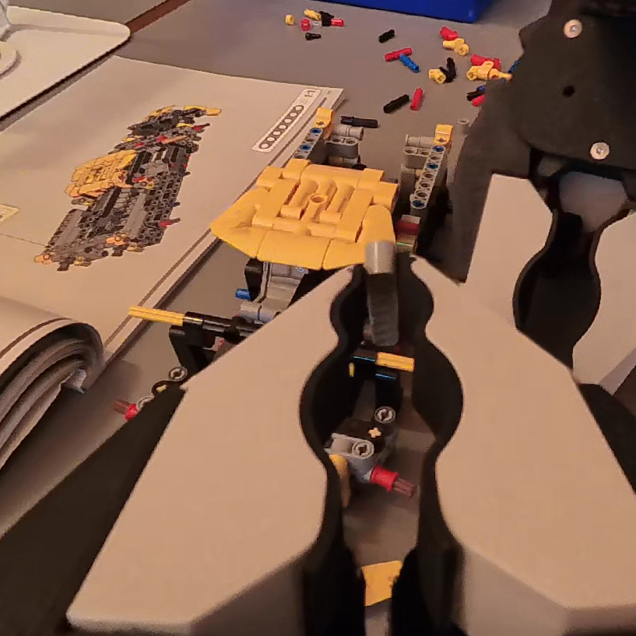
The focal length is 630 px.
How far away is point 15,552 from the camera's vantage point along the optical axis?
74 mm

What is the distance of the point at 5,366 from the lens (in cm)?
23.8

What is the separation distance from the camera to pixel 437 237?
32.0 centimetres

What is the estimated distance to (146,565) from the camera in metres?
0.071

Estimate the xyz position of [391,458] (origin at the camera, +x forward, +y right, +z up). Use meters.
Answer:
(0.235, 0.030, -0.054)

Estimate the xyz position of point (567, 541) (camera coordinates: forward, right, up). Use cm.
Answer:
(6.9, 2.9, -2.6)

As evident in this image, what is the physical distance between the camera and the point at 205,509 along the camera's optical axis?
77 millimetres

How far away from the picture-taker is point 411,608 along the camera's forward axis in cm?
19.6

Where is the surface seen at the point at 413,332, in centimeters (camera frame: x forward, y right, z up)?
(12.5, 2.1, -0.3)

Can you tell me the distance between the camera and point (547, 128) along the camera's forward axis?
20.5cm

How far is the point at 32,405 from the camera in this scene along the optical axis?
25.8cm

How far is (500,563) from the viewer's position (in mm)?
67
